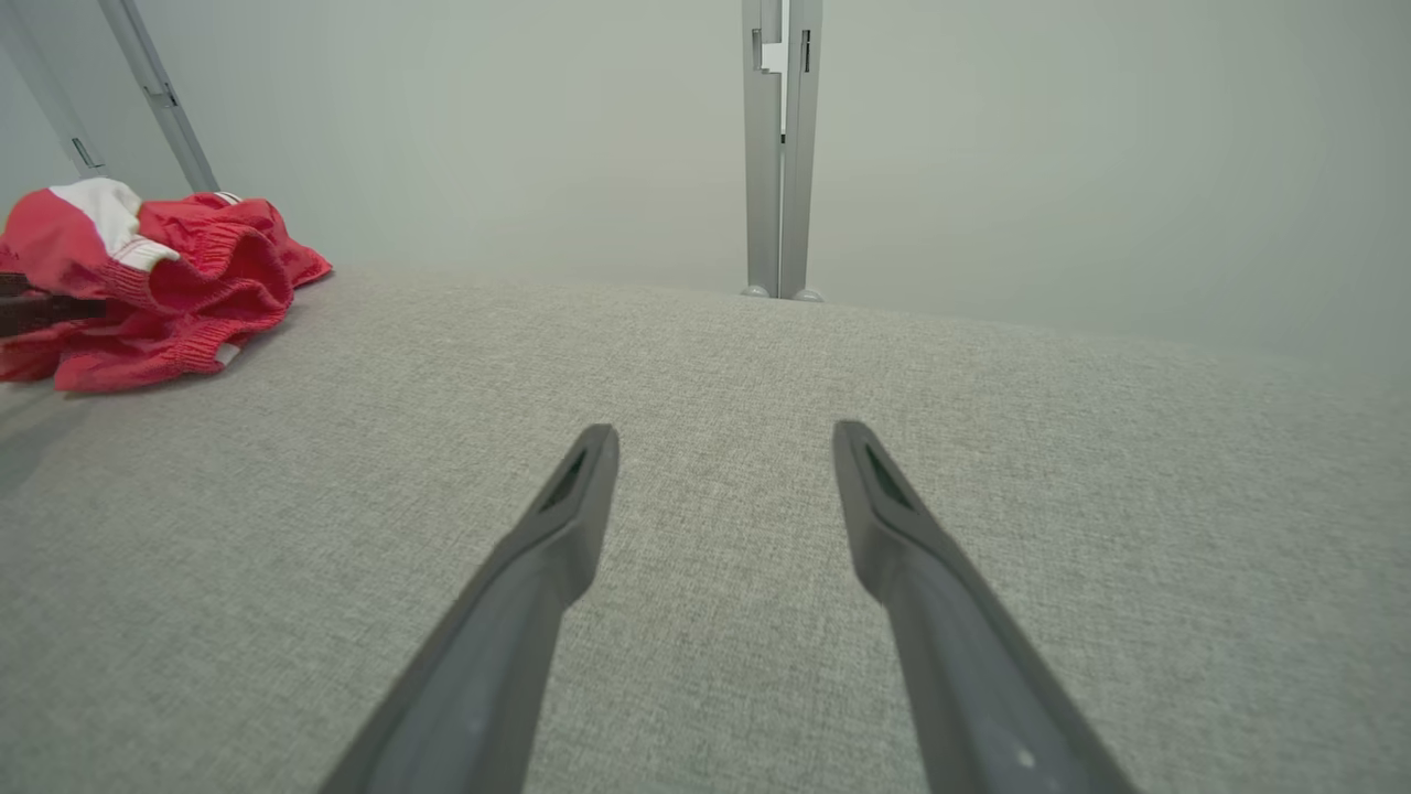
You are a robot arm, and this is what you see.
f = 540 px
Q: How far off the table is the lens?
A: 135mm
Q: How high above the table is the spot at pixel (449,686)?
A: 77mm
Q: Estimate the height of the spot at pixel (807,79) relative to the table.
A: 93mm
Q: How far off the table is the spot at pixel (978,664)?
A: 73mm
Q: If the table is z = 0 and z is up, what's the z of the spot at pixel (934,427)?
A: 0mm
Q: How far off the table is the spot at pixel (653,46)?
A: 127mm
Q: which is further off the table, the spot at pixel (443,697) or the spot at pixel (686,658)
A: The spot at pixel (443,697)
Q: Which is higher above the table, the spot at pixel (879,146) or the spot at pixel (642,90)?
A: The spot at pixel (642,90)
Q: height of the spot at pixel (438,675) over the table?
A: 78mm
